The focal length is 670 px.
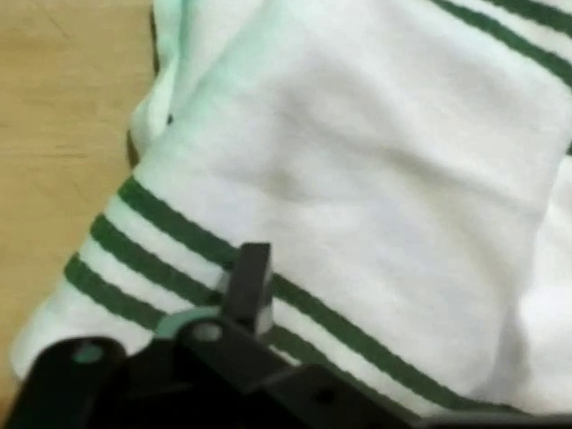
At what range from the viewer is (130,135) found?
21.1 cm

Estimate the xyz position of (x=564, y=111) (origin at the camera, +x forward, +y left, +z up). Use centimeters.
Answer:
(18.4, -7.9, 2.9)

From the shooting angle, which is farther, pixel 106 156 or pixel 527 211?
pixel 106 156

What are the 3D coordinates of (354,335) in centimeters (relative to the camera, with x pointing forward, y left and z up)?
(18.8, -1.9, -3.4)

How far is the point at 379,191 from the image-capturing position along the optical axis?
18.4cm

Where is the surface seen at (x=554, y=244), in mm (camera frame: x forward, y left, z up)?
(218, -89, -10)

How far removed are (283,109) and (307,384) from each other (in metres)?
0.096

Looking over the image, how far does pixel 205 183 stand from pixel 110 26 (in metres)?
0.068

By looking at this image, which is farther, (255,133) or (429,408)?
(429,408)

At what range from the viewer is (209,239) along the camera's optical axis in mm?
173

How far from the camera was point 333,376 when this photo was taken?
0.315 feet

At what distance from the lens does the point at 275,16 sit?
17.3 cm

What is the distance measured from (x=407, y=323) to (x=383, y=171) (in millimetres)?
44

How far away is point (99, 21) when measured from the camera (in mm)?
204

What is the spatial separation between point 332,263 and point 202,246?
0.120 feet

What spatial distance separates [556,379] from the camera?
0.223 meters

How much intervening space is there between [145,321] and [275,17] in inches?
3.36

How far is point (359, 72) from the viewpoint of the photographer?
0.583ft

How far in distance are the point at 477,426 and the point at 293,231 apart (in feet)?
0.307

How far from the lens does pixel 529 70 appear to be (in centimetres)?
18.2

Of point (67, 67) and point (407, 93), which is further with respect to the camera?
point (67, 67)
